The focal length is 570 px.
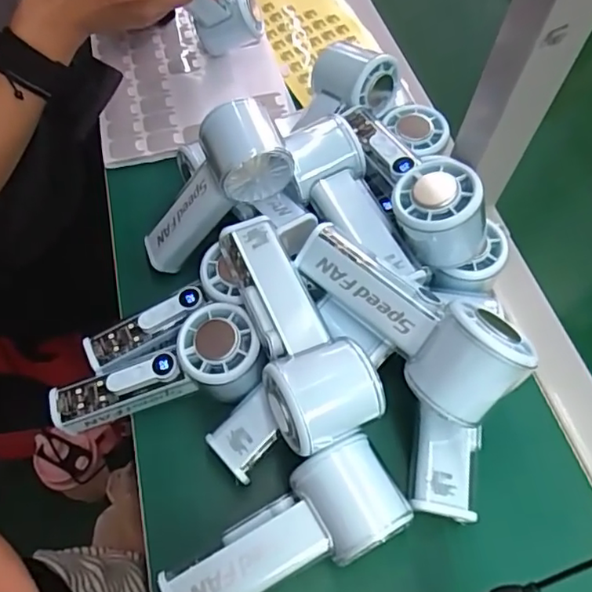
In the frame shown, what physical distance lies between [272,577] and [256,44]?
1.683ft

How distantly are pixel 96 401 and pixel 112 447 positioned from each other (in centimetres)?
71.5

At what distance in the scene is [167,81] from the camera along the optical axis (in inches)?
23.30

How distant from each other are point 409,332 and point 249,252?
11.5 centimetres

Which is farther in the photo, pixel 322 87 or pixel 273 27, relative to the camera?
pixel 273 27

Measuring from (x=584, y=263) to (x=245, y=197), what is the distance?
3.285 ft

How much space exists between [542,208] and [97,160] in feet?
3.160

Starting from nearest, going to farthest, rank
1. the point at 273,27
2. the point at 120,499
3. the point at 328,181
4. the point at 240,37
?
the point at 328,181 → the point at 240,37 → the point at 273,27 → the point at 120,499

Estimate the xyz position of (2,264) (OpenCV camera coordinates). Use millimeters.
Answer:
(-333, -35, 619)

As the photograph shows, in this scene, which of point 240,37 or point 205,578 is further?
point 240,37

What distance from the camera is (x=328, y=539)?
35.6 cm

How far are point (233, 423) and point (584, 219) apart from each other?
1.001 metres

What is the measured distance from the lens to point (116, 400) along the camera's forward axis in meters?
0.394

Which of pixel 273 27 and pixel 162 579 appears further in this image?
pixel 273 27

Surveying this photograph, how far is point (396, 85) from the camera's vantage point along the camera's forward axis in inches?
19.35

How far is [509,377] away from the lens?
1.169 feet

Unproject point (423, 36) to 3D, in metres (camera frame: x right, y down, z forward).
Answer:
(0.273, -0.563, 1.223)

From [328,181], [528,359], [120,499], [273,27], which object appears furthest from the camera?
[120,499]

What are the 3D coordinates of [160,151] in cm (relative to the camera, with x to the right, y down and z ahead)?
(-13.2, -14.1, 53.5)

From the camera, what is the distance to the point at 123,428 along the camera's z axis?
3.411 ft

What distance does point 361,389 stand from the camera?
35.8 cm

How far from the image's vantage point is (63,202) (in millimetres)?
567

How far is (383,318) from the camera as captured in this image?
376 millimetres
